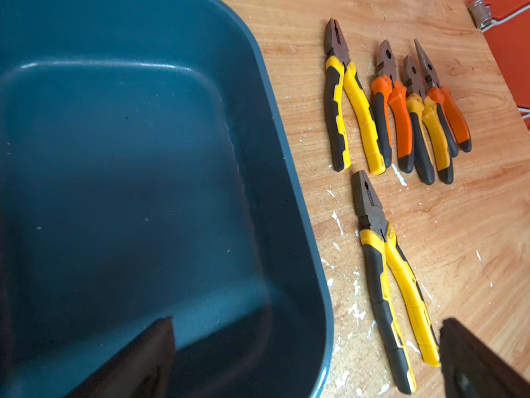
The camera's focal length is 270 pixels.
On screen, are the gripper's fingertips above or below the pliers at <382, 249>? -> Below
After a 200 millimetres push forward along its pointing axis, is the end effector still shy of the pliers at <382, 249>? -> Nope
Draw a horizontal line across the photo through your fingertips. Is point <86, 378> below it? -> Yep
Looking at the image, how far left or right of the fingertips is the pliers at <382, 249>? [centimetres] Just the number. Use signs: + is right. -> 7
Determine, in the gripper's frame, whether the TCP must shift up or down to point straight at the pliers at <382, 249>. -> down
